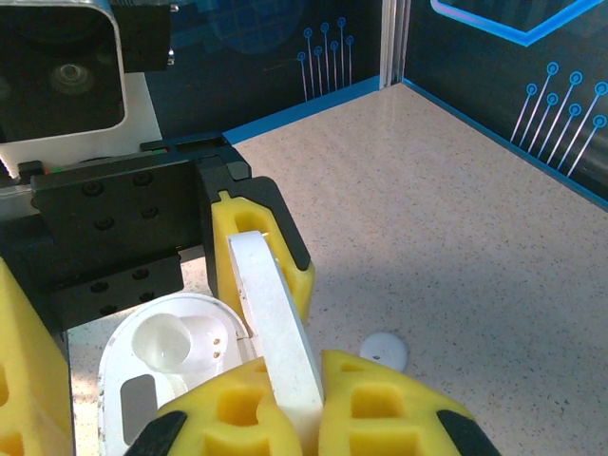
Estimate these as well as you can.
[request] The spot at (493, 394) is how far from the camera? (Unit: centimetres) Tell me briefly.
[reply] 37 cm, roughly.
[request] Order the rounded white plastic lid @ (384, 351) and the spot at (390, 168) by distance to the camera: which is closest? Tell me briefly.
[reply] The rounded white plastic lid @ (384, 351).
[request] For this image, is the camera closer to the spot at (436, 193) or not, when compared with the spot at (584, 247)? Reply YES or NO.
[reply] NO.
